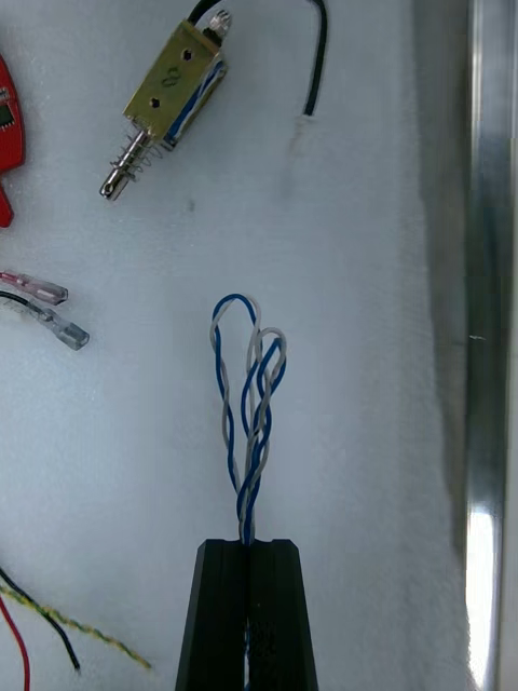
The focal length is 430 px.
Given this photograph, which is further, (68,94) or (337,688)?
(337,688)

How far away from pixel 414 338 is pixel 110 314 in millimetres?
104

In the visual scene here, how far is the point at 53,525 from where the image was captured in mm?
168

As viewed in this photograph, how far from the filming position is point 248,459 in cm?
15.6

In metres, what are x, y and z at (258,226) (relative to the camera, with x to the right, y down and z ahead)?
(0.003, -0.039, 0.138)

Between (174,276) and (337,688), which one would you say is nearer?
(174,276)

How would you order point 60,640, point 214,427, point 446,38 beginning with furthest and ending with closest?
1. point 60,640
2. point 214,427
3. point 446,38

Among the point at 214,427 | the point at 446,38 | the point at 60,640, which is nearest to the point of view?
the point at 446,38

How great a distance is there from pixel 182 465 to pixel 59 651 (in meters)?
0.103

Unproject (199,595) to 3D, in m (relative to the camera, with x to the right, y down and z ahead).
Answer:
(-0.010, 0.050, 0.085)

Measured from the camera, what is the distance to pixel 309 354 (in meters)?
0.146

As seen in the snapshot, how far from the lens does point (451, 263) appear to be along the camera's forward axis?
0.460ft

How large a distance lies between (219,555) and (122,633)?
116 millimetres

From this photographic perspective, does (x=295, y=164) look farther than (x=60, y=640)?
No

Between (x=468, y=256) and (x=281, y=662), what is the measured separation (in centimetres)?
12.4

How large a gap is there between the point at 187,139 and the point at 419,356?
10.4cm

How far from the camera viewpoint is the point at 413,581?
0.162 m

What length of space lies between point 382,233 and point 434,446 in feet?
0.254

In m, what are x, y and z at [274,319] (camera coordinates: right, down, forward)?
(0.008, -0.009, 0.145)

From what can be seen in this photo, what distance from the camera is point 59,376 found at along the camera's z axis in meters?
0.154

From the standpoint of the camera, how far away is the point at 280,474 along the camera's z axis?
156mm

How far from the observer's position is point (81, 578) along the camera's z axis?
17.1 cm

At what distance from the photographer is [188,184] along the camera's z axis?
0.137 meters
